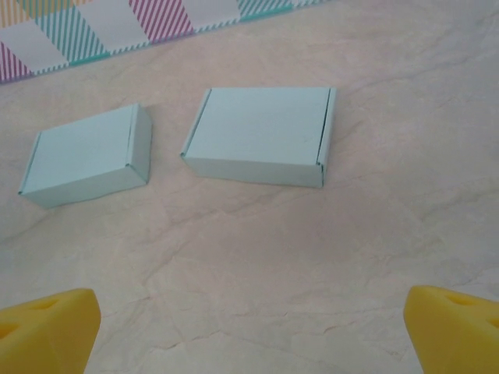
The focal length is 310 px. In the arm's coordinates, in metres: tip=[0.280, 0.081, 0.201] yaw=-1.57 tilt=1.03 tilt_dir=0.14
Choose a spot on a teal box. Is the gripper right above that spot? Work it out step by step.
Teal box: pixel (96, 156)
Where the gripper would land: (302, 350)
Gap right in the image ≈ -0.221 m
Gap up in the image ≈ 0.208 m
Image right, in the arm's axes = (cos(yaw), sin(yaw)) = (cos(-1.57), sin(-1.57)) = (0.001, -1.000)
Image up, in the arm's axes = (-sin(yaw), cos(yaw)) = (1.000, 0.001)
Move = gap right × image right + gap up × image up = -0.221 × (0.001, -1.000) + 0.208 × (1.000, 0.001) = (0.208, 0.221) m
Goal = tip + move = (0.280, 0.081) + (0.208, 0.221) = (0.488, 0.302) m
Distance to move = √(0.208² + 0.221²) = 0.303 m
Lined up (within 0.02 m)? 0.303 ≥ 0.02, so no
